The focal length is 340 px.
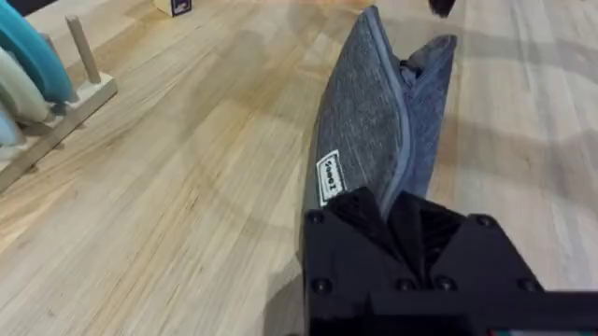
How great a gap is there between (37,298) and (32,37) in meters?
0.151

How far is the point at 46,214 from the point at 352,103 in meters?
0.218

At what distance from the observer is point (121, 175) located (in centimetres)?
25.2

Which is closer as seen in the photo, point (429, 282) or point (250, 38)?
point (429, 282)

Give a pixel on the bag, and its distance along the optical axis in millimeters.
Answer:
(375, 140), 215 millimeters

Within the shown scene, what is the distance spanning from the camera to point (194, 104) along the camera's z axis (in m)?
0.310

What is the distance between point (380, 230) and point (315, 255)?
30mm

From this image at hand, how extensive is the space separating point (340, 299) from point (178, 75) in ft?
0.963

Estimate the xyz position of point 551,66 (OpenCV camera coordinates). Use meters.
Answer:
(0.359, -0.147, 0.478)

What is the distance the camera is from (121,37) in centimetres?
35.1

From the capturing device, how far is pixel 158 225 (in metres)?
0.233

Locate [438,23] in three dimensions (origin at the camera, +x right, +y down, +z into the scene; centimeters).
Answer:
(20.9, -21.6, 49.9)

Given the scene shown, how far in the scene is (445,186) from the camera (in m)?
0.302

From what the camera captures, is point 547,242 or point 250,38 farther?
point 250,38

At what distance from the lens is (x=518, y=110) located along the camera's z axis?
0.396 metres

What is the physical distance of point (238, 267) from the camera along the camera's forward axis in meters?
0.224

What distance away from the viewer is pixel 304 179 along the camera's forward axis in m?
0.279

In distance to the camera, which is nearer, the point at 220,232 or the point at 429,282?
the point at 429,282
